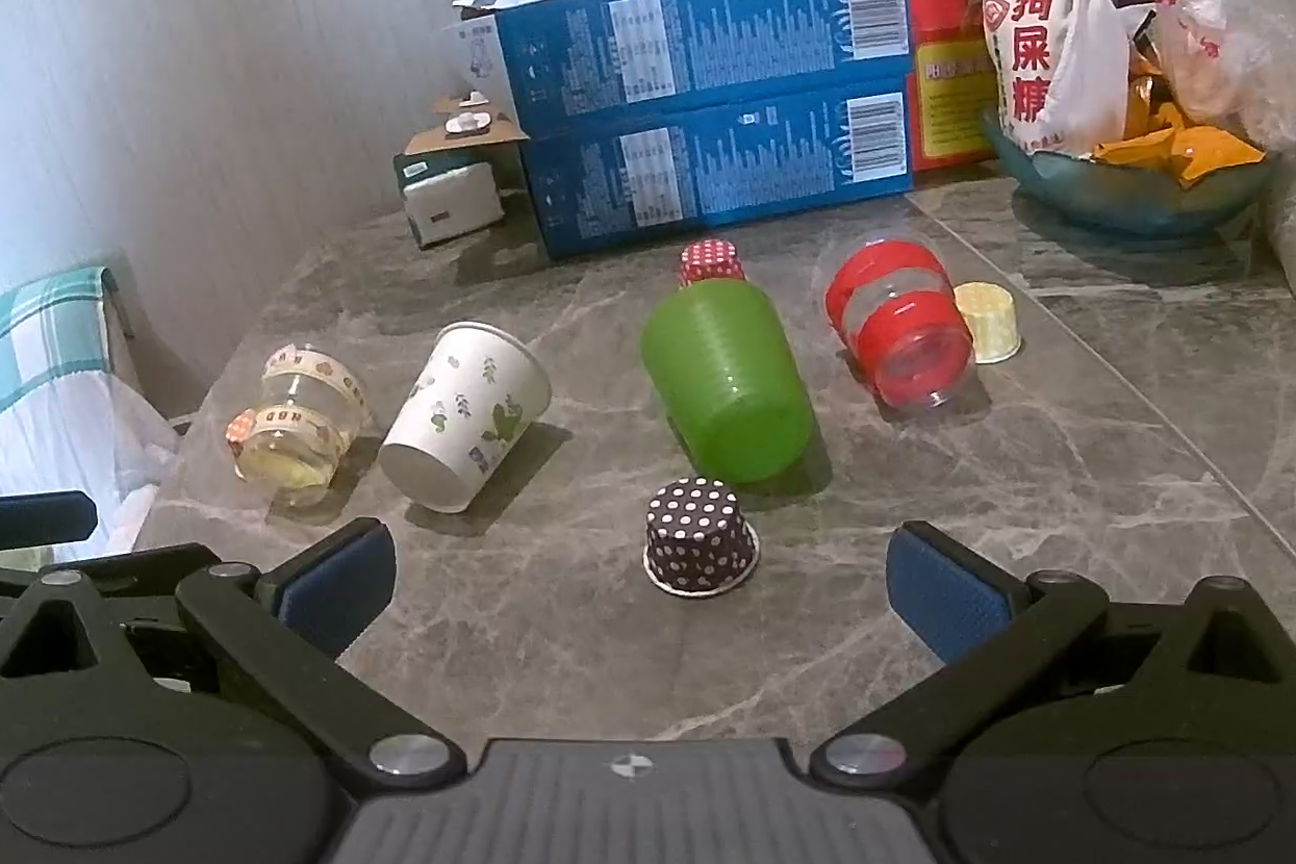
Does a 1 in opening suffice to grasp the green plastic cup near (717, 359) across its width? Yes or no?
No.
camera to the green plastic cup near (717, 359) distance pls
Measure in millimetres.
342 mm.
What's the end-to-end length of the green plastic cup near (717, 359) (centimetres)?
9.8 cm.
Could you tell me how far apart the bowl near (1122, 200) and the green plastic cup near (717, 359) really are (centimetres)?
29.7 cm.
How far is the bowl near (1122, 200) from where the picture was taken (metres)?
0.417 m.
